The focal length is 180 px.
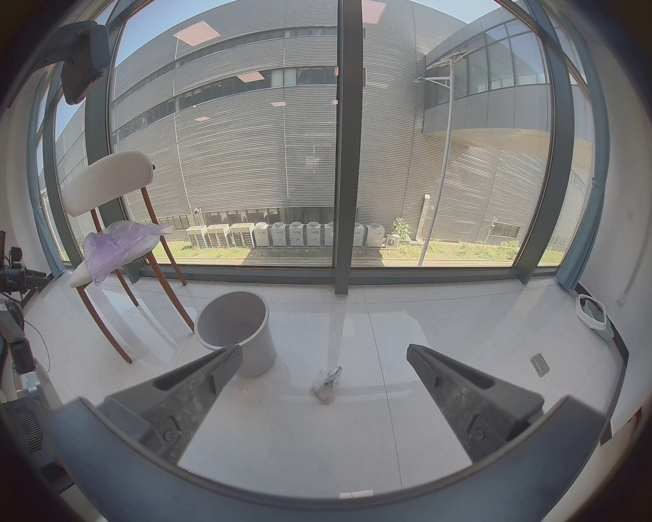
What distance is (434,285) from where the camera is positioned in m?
0.937

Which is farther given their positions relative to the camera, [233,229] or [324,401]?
[233,229]

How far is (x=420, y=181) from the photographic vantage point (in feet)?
2.477

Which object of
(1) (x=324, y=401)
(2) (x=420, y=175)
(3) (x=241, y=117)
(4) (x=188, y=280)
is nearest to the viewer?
(1) (x=324, y=401)

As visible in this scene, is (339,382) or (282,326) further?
(282,326)

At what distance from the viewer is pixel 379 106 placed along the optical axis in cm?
58.5

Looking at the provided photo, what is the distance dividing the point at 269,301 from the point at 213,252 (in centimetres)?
48.5

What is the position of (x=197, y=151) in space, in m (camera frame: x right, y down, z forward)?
(-0.625, -0.538, 0.655)

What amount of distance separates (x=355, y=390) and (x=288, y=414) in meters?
0.226

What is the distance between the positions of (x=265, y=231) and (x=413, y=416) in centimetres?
99.8

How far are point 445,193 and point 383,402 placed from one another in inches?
38.11

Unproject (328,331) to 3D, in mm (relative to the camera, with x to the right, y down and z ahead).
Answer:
(10, 287, 696)

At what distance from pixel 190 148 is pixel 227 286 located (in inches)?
29.76

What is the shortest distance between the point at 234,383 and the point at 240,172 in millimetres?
873

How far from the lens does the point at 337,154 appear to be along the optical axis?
656 millimetres

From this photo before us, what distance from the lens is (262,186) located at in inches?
30.32

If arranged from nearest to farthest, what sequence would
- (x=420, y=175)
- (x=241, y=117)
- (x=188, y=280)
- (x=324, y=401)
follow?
(x=324, y=401) < (x=241, y=117) < (x=420, y=175) < (x=188, y=280)

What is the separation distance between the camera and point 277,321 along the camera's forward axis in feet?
2.398

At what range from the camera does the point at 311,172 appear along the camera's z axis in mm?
737

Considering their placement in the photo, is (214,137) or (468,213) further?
(468,213)

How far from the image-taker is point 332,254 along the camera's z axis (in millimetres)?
947

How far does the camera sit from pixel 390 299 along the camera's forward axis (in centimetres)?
84.9

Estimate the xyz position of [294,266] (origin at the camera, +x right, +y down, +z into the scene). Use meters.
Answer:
(-0.175, 0.026, 0.984)
